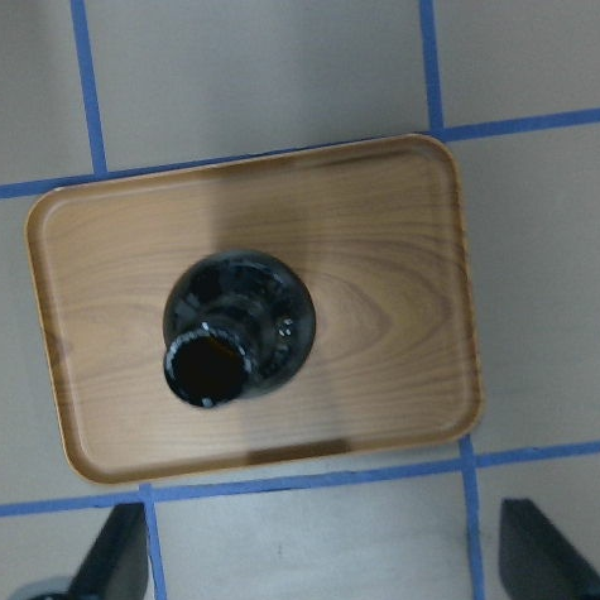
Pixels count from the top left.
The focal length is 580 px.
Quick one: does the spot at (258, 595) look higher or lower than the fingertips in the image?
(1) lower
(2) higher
1
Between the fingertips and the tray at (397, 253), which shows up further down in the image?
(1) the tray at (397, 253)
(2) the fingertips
2
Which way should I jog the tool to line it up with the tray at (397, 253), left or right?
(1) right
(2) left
1
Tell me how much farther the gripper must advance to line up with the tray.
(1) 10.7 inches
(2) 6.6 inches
1
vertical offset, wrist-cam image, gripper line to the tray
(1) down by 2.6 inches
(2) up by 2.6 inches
2
